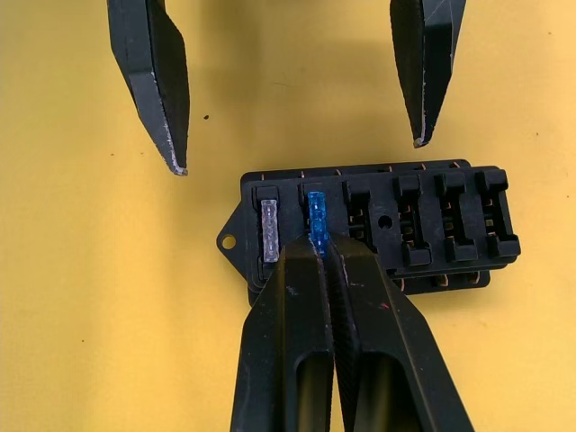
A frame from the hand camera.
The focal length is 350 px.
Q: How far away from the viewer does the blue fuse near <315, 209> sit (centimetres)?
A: 10.5
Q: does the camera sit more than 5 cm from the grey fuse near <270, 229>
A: Yep
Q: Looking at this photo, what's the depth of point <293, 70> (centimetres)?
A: 15.1
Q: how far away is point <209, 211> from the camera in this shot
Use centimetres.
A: 13.8
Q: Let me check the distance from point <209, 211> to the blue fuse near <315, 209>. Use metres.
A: 0.051
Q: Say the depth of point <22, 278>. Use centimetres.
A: 12.9
